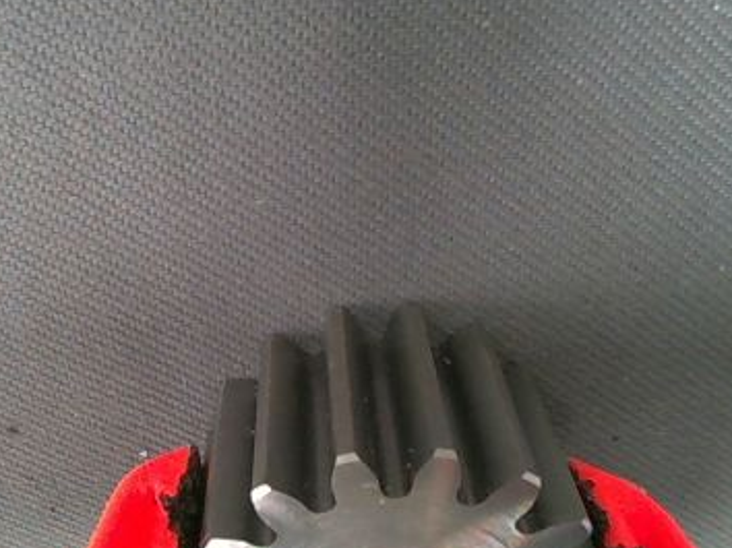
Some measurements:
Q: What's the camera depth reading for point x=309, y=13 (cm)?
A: The camera is 7.4 cm from point x=309, y=13.
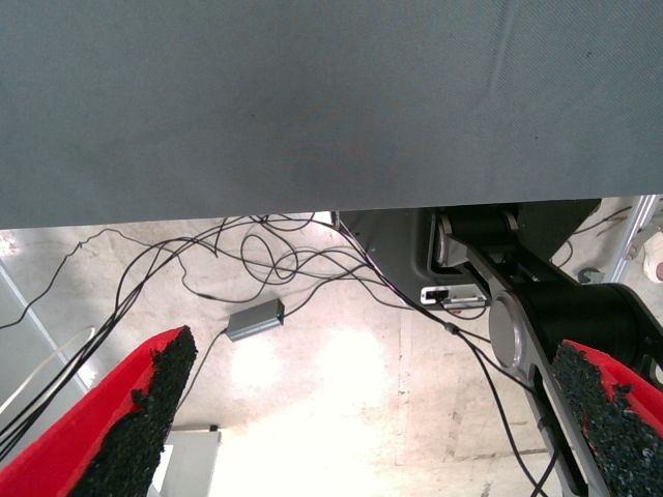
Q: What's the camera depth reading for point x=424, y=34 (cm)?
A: The camera is 19.3 cm from point x=424, y=34.
